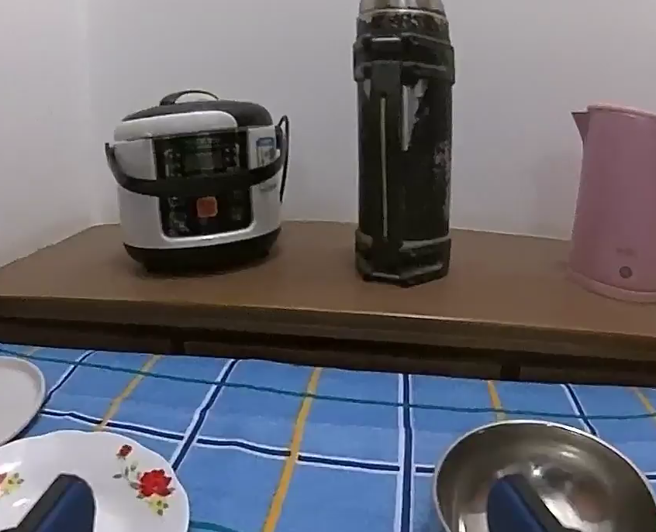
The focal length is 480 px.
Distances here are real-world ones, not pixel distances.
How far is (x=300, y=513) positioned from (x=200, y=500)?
6.4cm

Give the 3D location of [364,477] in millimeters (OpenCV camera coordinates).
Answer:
(26, 138, 291)

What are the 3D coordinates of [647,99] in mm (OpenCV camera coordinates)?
(573, -324, 677)

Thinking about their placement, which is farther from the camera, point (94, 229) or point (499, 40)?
point (94, 229)

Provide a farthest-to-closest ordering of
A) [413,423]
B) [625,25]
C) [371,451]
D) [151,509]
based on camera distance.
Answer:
[625,25] > [413,423] > [371,451] > [151,509]

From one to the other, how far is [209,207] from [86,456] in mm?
319

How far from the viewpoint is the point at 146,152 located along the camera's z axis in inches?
19.45

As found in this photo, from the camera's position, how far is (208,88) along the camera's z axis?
79.1 centimetres

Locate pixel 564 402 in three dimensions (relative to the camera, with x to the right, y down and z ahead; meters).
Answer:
(0.212, 0.112, 0.370)

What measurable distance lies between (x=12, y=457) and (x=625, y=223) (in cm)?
64.2

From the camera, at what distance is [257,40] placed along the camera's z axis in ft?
2.481

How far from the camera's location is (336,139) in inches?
31.17

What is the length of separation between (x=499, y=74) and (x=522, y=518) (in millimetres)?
780

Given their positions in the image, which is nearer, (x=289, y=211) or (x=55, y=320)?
(x=55, y=320)

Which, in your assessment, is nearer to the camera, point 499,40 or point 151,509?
point 151,509

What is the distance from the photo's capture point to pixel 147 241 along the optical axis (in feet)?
1.731

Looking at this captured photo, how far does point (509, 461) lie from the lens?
242 millimetres

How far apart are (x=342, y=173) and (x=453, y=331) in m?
0.444

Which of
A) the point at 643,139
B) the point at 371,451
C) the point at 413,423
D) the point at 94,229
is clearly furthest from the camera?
the point at 94,229

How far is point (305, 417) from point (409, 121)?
309 mm

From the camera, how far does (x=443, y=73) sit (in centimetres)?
47.3

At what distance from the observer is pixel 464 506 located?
22.5 cm

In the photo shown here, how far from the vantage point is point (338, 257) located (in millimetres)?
619
